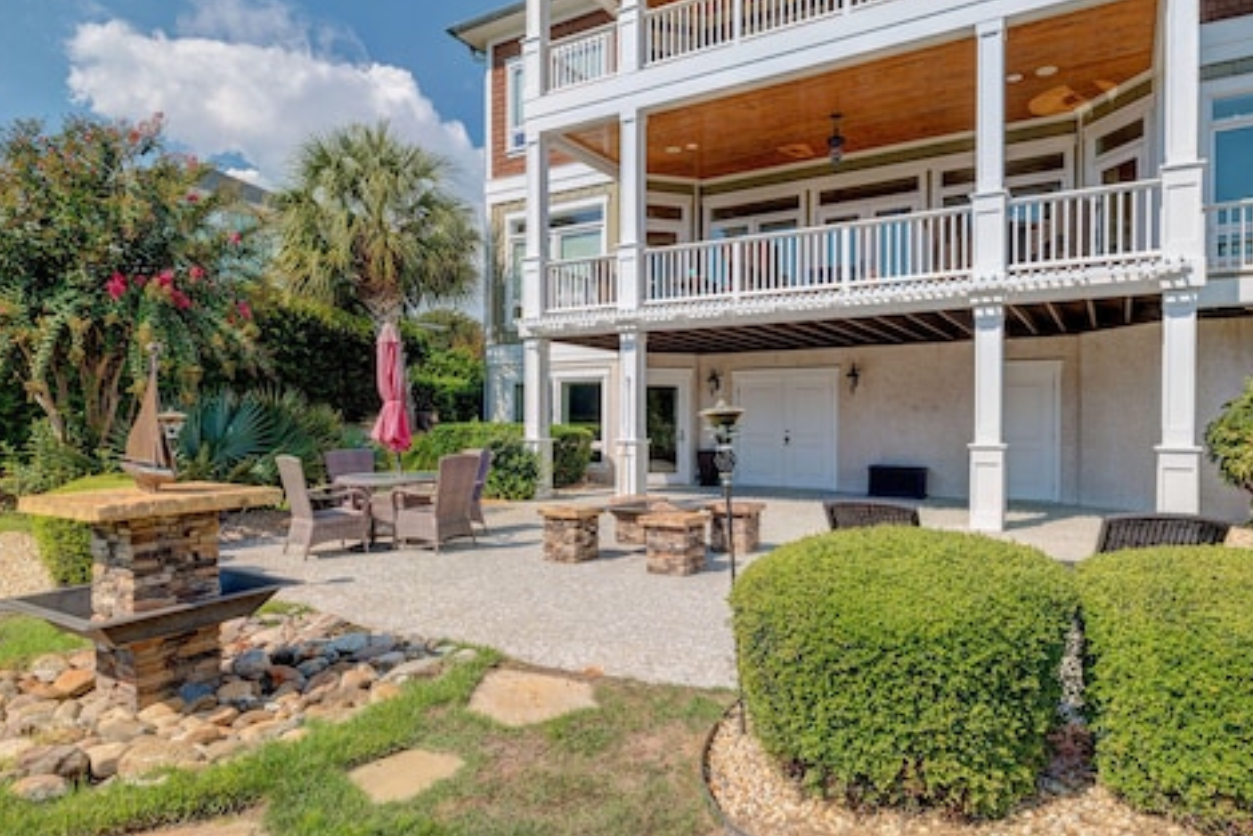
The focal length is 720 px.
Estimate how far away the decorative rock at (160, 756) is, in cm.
325.6
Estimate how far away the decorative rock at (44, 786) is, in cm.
295.9
